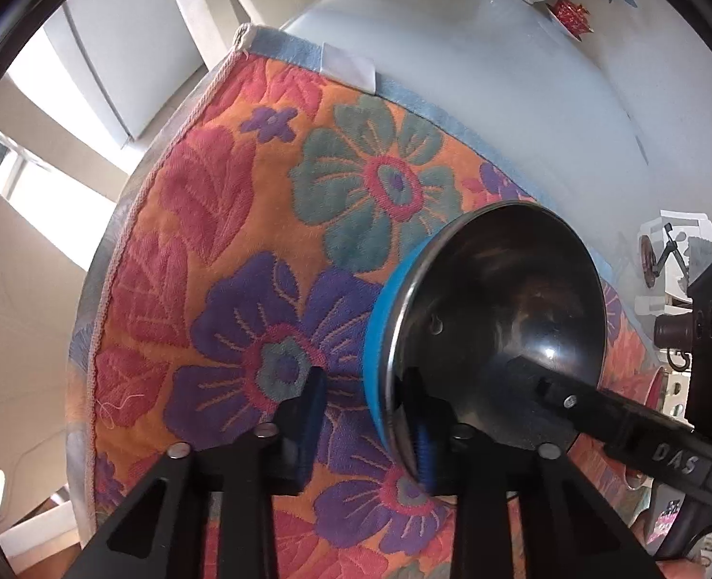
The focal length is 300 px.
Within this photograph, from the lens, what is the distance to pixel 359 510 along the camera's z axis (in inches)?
4.93

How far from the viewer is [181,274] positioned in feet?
0.343

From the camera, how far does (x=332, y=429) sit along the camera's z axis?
0.125 meters

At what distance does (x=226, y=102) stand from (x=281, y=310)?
0.109 metres

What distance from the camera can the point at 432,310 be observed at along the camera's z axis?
134 mm

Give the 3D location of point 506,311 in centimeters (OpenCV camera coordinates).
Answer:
(7.6, 1.1, 13.6)

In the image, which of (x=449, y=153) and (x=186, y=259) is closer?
(x=186, y=259)

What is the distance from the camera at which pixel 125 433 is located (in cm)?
9.0

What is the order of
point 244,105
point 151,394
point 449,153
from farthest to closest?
point 449,153
point 244,105
point 151,394

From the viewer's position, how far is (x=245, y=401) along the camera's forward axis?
0.112 meters

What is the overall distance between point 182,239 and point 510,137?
0.775ft

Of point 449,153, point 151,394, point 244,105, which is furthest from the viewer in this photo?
point 449,153

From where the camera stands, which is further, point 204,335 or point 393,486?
point 393,486

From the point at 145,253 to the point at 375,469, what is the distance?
0.148 meters

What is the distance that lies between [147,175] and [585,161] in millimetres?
399

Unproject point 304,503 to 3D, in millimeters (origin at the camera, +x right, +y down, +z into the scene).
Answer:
(-27, 106, 117)

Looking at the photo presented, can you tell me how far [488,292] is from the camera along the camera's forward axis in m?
0.134

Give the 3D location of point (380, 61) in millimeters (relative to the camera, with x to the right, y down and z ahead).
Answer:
(15, -155, 155)

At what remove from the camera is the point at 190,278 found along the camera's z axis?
4.16 inches

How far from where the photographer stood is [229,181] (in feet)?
0.368

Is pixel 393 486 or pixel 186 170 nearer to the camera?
pixel 186 170

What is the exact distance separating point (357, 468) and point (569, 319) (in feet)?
0.424

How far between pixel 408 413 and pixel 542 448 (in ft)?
0.142
